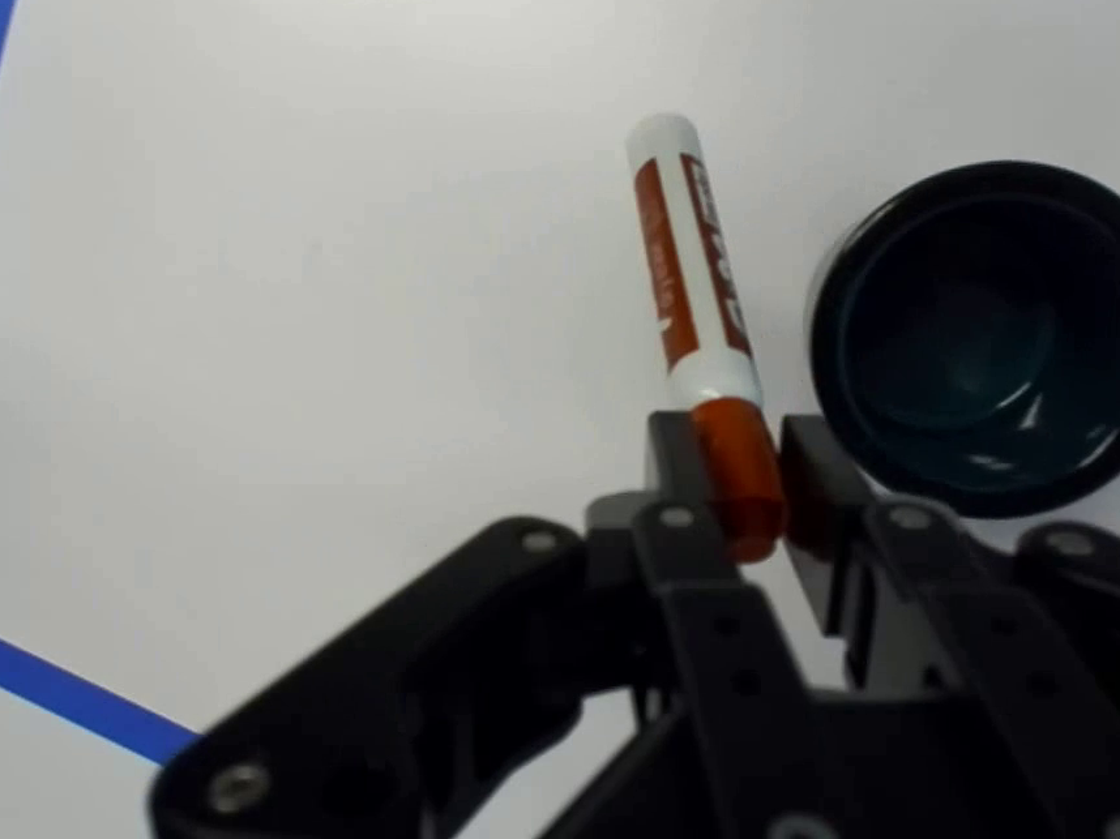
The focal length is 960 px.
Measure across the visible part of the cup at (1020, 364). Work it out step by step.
Physical span ≈ 10.1 cm
Edge pixels: (940, 174), (1077, 497)
Apparent span = √((1077 − 940)² + (497 − 174)²) = 351 px
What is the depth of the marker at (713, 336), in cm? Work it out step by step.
Physical span ≈ 1.6 cm
Edge pixels: (665, 347), (745, 329)
Apparent span = √((745 − 665)² + (347 − 329)²) = 82 px
Distance = focal length × physical span / apparent span = 960 × 1.6 / 82 = 18.7 cm
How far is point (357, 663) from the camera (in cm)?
9.8
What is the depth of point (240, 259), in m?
0.414
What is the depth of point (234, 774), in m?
0.084
